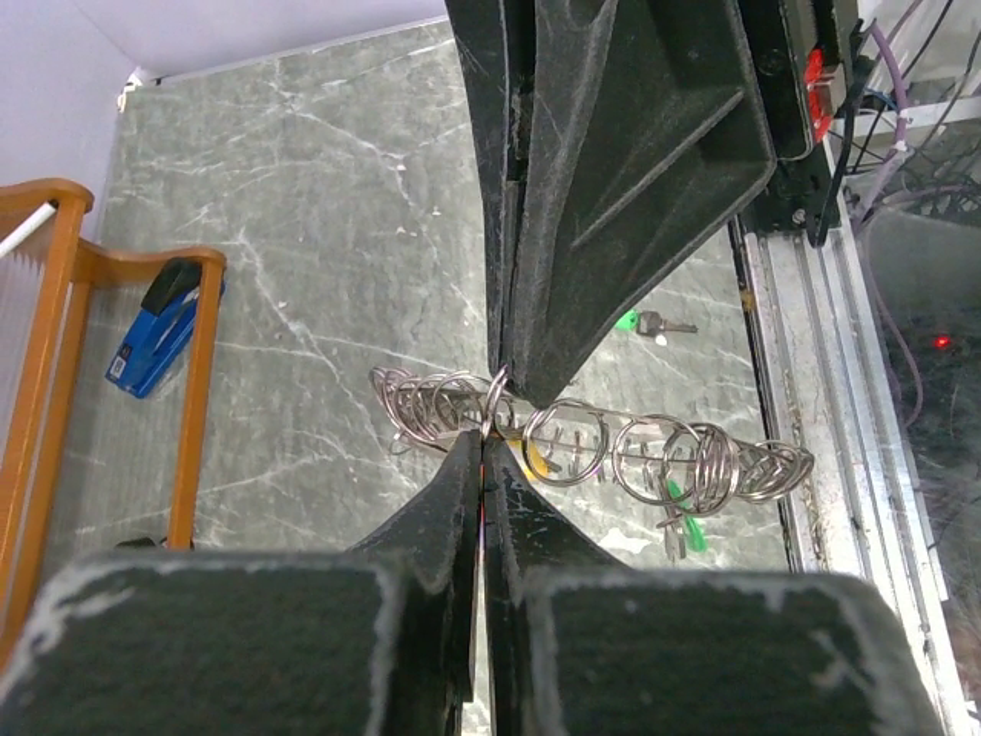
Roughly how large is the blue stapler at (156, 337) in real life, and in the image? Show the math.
True span: about 14.8 cm
Edges: (129, 391), (194, 263)
Span in pixels = sqrt((194 - 129)^2 + (391 - 263)^2) = 144 px
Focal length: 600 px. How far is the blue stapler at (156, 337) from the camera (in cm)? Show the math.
Depth = focal length * true span / span in pixels = 600 * 14.8 / 144 = 61.7 cm
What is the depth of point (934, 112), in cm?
87.8
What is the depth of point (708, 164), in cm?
14.4
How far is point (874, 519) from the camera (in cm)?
45.8
